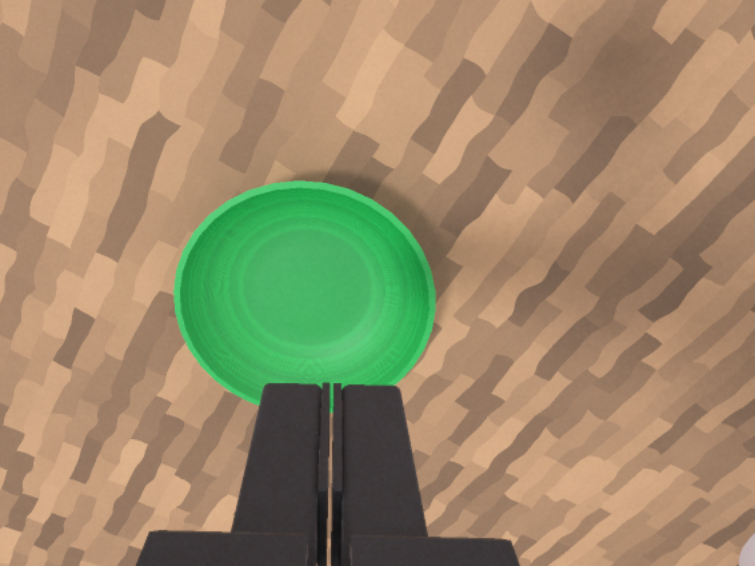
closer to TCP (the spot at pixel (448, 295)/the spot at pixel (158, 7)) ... The spot at pixel (448, 295).
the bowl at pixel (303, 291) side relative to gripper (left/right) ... Left.
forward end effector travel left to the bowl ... 13.8 cm.
